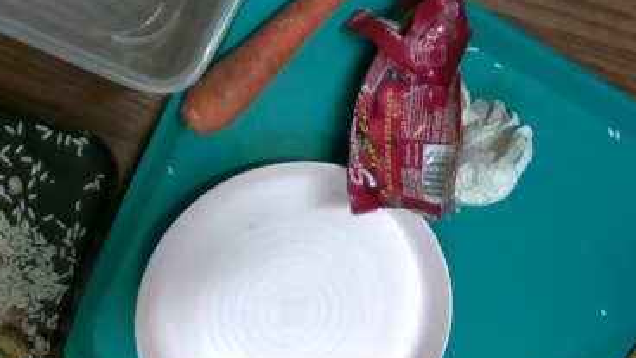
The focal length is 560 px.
Input: From the shallow black rectangular tray at (64, 234), how far is point (279, 30)?
Output: 164mm
Input: How much more remote from the camera is point (483, 267) than point (279, 30)?
Output: 79mm
Input: how far between point (602, 237) and point (496, 44)
Output: 152mm
Input: From point (578, 270), how far is point (291, 168)?
Output: 215mm
Input: How far away from the viewer does the shallow black rectangular tray at (64, 234) sit?
Output: 303mm
Input: From point (483, 267), how far is point (168, 248)?
Output: 202mm
Input: camera to point (168, 248) distance pls
Output: 308mm
Input: what depth is point (602, 237) at
Output: 395mm
